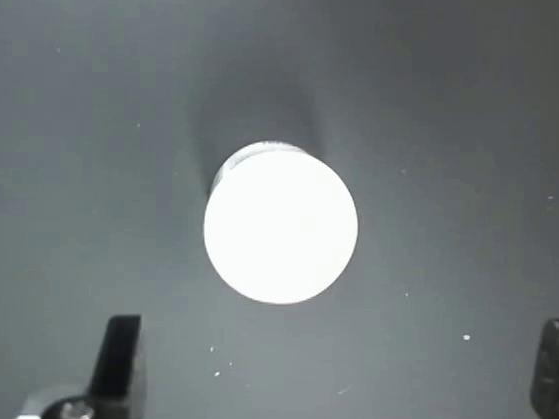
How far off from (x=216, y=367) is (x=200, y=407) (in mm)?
23

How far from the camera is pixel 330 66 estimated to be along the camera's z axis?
0.34 metres

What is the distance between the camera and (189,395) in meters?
0.36

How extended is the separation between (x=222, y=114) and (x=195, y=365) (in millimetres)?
123

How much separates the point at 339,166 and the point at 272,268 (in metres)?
0.11

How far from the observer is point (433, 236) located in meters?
0.36

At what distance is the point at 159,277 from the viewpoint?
34.8cm

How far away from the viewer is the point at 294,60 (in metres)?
0.34

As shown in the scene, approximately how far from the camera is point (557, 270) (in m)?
0.36

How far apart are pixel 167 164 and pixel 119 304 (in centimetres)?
7.2

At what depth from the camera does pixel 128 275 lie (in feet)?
1.14

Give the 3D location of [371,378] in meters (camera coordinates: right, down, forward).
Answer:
(0.045, 0.084, 0.365)

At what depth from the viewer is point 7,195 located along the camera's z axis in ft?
1.10

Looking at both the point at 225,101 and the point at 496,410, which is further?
the point at 496,410

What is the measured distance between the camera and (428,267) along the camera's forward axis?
14.09 inches

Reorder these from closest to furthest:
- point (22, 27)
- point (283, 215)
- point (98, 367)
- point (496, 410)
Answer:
point (98, 367)
point (283, 215)
point (22, 27)
point (496, 410)

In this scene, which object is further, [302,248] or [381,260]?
[381,260]

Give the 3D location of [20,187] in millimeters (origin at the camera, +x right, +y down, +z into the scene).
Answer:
(-122, -10, 336)

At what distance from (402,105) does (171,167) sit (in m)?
0.11

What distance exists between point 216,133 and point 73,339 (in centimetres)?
12.2

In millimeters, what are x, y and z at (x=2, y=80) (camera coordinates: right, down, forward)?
(-126, -59, 329)

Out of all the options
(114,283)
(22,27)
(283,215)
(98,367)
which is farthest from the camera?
(114,283)
